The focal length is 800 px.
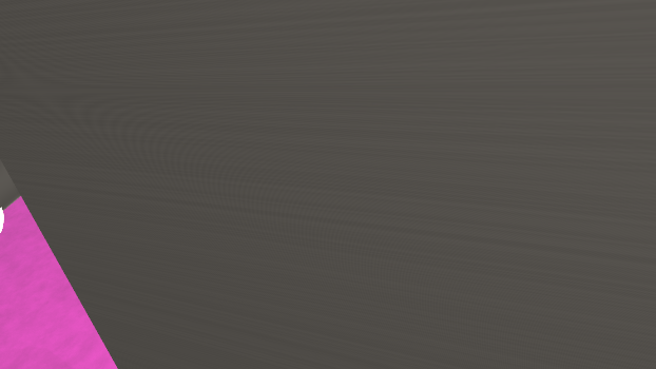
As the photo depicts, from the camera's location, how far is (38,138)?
851 mm

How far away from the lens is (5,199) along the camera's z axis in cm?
104.7

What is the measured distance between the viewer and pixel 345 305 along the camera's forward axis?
725mm

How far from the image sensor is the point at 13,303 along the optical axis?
270.4cm

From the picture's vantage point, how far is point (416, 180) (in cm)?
59.0

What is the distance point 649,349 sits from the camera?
56.4 centimetres

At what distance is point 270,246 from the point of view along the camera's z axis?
735 millimetres
